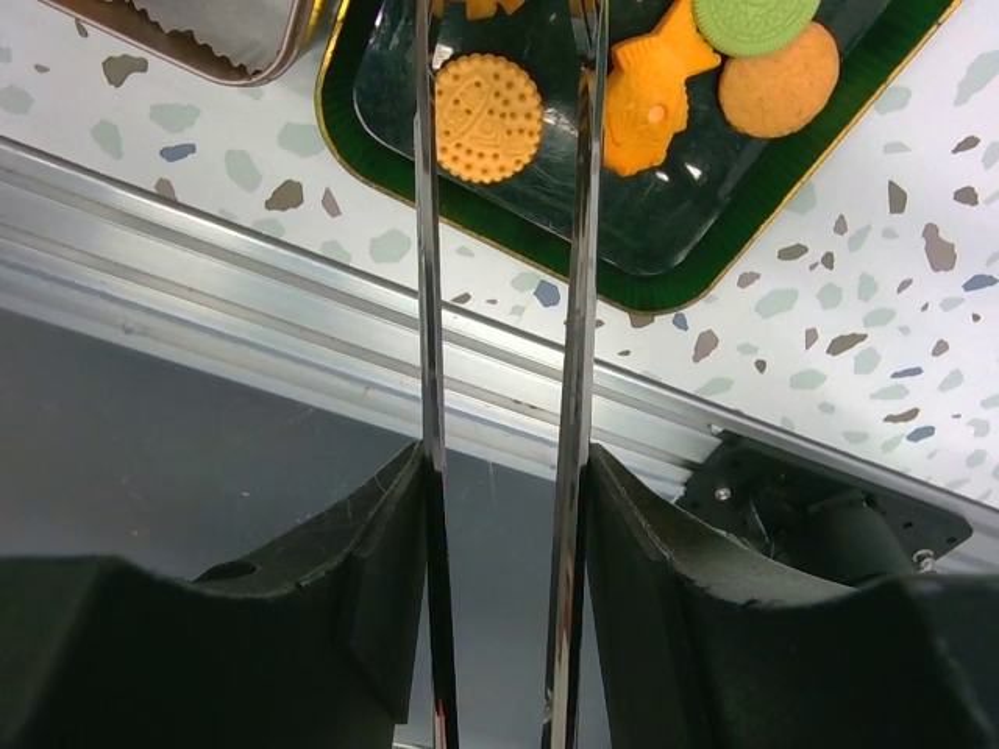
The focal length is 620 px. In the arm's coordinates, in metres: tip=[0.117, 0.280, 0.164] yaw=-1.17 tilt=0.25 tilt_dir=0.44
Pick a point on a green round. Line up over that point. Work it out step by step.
Green round: pixel (737, 27)
Spot straight below the gripper: (511, 235)
Offset right in the image ~ 0.078 m
Offset up in the image ~ 0.080 m
Image right, in the arm's axes = (cos(yaw), sin(yaw)) = (cos(-1.17), sin(-1.17)) = (0.390, -0.921)
Image up, in the arm's axes = (-sin(yaw), cos(yaw)) = (0.921, 0.390)
Move = offset right * image right + offset up * image up = 0.078 * (0.390, -0.921) + 0.080 * (0.921, 0.390) = (0.104, -0.041) m
Target = tip + move = (0.117, 0.280) + (0.104, -0.041) = (0.221, 0.239) m
Distance to move = sqrt(0.104**2 + (-0.041)**2) = 0.112 m
Lined up to begin with (within 0.02 m)? 0.112 >= 0.02, so no
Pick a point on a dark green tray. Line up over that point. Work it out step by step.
Dark green tray: pixel (675, 230)
Spot straight below the gripper: (511, 235)
Offset right in the image ~ 0.074 m
Offset up in the image ~ -0.003 m
Image right, in the arm's axes = (cos(yaw), sin(yaw)) = (cos(-1.17), sin(-1.17)) = (0.390, -0.921)
Image up, in the arm's axes = (-sin(yaw), cos(yaw)) = (0.921, 0.390)
Move = offset right * image right + offset up * image up = 0.074 * (0.390, -0.921) + (-0.003) * (0.921, 0.390) = (0.026, -0.069) m
Target = tip + move = (0.117, 0.280) + (0.026, -0.069) = (0.143, 0.211) m
Distance to move = sqrt(0.026**2 + (-0.069)**2) = 0.074 m
Lined up to begin with (within 0.02 m)? 0.074 >= 0.02, so no
